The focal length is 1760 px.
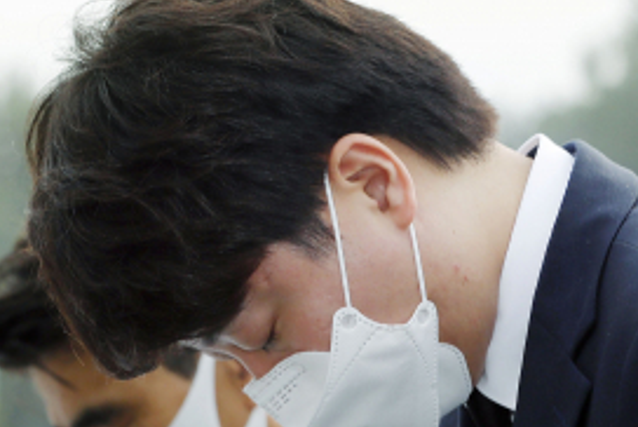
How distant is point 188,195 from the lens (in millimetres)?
1439

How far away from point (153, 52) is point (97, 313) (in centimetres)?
23

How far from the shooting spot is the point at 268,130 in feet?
4.72

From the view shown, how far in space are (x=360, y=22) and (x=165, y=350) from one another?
13.3 inches

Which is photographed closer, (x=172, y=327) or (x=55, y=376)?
(x=172, y=327)

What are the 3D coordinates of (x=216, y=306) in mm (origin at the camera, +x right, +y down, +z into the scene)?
(-86, 78, 1489)

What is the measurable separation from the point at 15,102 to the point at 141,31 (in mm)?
26220

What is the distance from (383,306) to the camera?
4.94ft

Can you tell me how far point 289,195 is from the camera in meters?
1.45

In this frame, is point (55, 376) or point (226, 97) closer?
point (226, 97)

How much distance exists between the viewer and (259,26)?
4.77ft

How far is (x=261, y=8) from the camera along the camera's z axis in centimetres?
147

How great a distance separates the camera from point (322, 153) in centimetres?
146

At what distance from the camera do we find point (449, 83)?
1.52 meters

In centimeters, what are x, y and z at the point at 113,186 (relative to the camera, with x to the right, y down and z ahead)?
(-17, -2, 145)

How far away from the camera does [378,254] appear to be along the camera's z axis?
4.85 feet

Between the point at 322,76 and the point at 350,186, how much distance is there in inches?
3.7

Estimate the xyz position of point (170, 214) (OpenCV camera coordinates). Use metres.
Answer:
(-0.12, 0.00, 1.44)

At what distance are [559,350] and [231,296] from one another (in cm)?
28

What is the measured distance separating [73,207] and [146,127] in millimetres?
99
